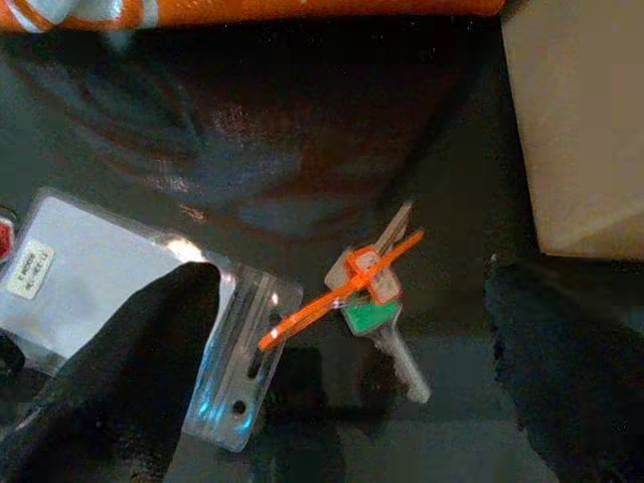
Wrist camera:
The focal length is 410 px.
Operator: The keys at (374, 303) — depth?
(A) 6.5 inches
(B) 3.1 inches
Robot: A
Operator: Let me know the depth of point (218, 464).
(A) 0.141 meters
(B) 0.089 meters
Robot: A
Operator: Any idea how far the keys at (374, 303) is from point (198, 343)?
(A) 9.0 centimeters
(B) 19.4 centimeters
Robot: A
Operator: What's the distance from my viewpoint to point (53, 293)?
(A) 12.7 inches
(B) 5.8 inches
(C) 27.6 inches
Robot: B
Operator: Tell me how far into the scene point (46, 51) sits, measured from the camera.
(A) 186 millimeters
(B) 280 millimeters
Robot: A
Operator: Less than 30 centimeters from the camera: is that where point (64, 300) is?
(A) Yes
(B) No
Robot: A
